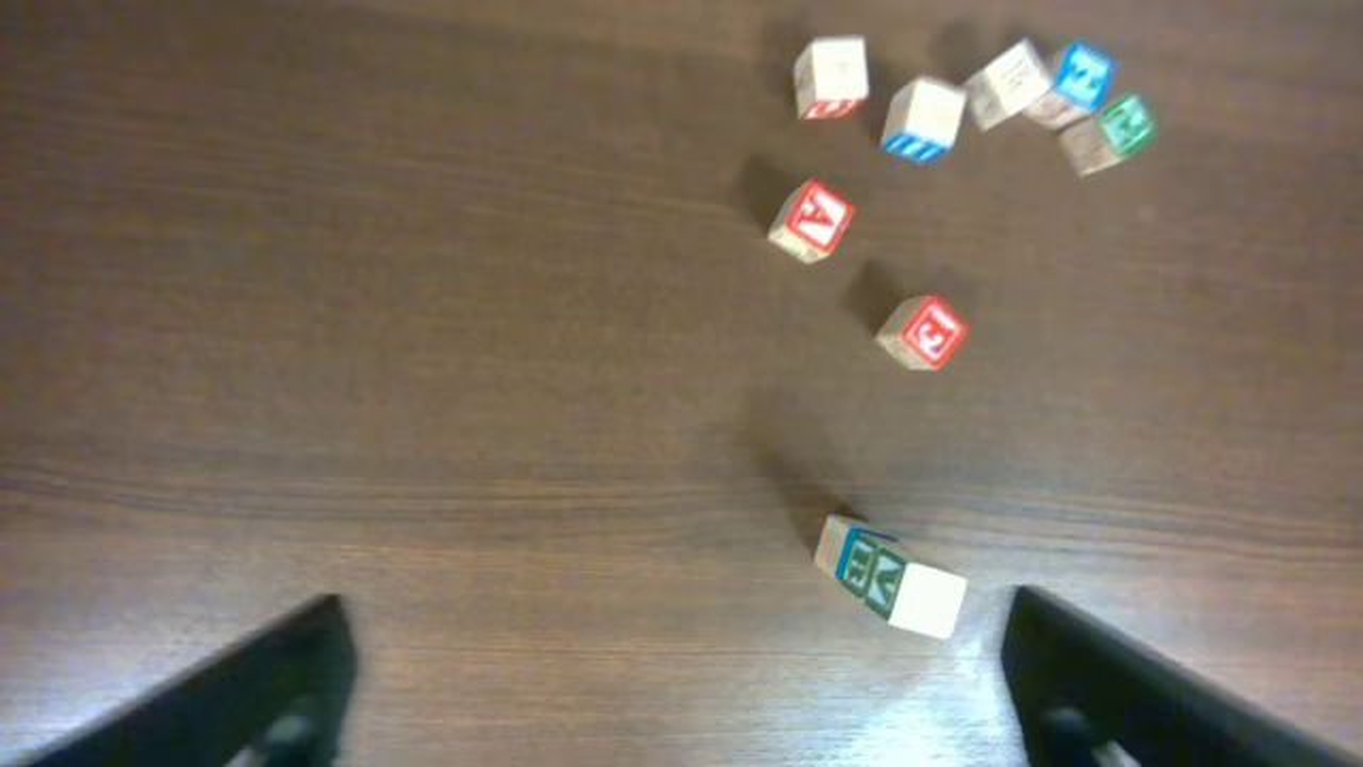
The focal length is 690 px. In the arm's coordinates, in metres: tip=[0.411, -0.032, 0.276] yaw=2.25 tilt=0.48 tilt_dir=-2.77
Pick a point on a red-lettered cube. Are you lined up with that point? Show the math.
Red-lettered cube: pixel (921, 337)
Spot straight below the gripper: (599, 445)
Error right in the image ≈ 0.171 m
Error up in the image ≈ 0.061 m
Image right, in the arm's axes = (cos(yaw), sin(yaw)) = (cos(2.25), sin(2.25)) = (-0.628, 0.778)
Image up, in the arm's axes = (-sin(yaw), cos(yaw)) = (-0.778, -0.628)
Move = error right * image right + error up * image up = 0.171 * (-0.628, 0.778) + 0.061 * (-0.778, -0.628) = (-0.155, 0.095) m
Target = tip + move = (0.411, -0.032) + (-0.155, 0.095) = (0.256, 0.063) m
Length of the move = sqrt((-0.155)^2 + 0.095^2) = 0.182 m
Lined up (within 0.02 m)? 0.182 >= 0.02, so no
